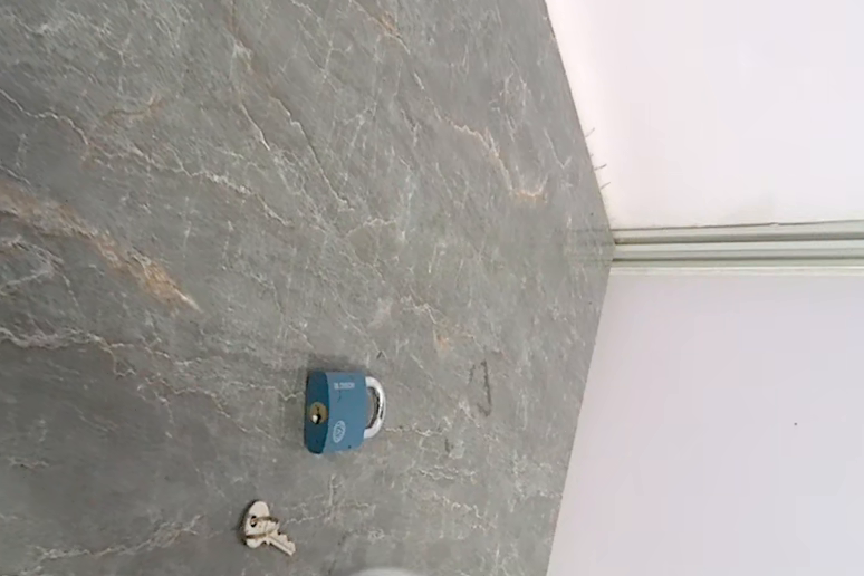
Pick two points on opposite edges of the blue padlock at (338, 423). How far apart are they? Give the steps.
Real size ≈ 3.8 cm
Endpoints: (337, 452), (342, 371)
Size in pixels = √((342 - 337)² + (452 - 371)²) = 81 px
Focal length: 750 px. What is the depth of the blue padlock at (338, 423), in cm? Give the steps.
Depth = focal length × real size / size in pixels = 750 × 3.8 / 81 = 35.2 cm
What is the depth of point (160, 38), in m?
0.279
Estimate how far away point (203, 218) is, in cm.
30.4
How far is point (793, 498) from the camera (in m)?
0.687
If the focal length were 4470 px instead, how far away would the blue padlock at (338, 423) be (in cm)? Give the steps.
Depth = focal length × real size / size in pixels = 4470 × 3.8 / 81 = 209.7 cm
